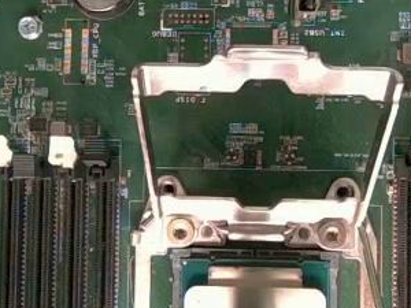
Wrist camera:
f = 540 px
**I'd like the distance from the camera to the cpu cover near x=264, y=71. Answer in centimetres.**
12.0

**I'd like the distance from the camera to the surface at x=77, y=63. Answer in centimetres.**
17.7

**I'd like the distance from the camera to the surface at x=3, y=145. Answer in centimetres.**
16.2

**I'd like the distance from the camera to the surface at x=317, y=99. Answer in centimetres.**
17.1

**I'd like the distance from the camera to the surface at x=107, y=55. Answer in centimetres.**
17.6

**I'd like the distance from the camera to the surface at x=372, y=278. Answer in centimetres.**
16.9

